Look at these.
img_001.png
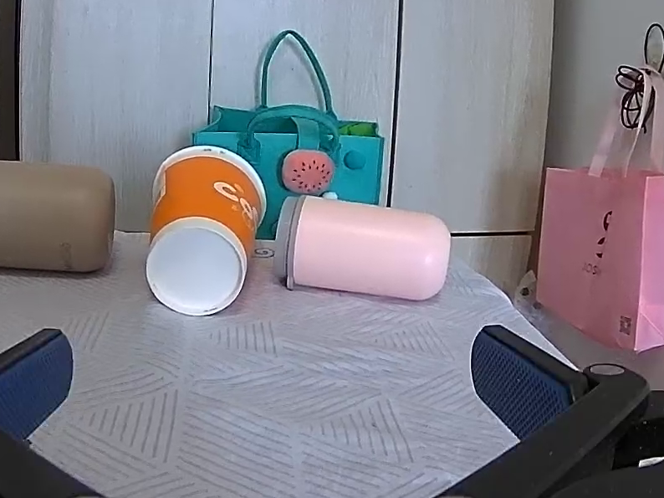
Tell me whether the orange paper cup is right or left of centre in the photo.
left
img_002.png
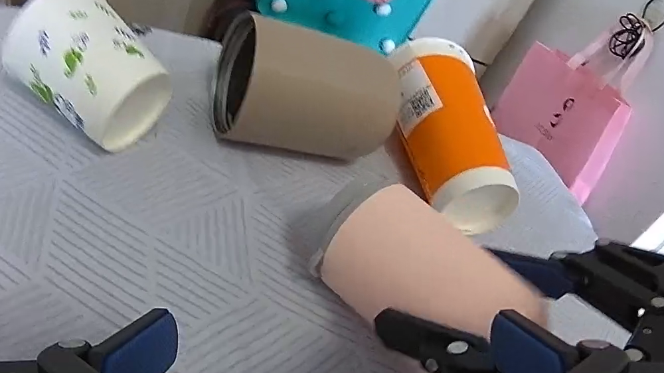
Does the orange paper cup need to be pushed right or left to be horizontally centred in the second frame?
left
